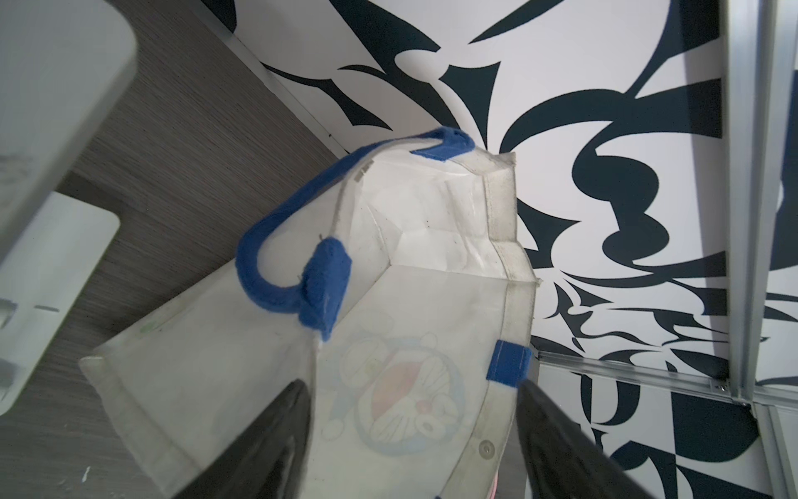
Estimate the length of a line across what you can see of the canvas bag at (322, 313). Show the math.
Actual size ~ 35.5 cm
Edge pixels: (151, 313), (532, 313)
Size in pixels = 532 - 151 = 381 px
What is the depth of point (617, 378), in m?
0.768
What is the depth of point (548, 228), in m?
0.440
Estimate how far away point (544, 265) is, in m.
0.526
